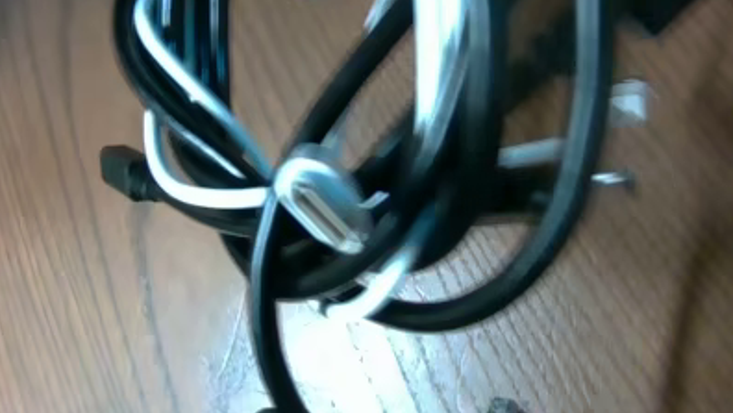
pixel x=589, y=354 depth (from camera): 7 inches
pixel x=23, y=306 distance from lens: 11 inches
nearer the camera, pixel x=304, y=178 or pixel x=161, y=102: pixel x=304, y=178
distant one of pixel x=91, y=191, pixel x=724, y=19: pixel x=91, y=191
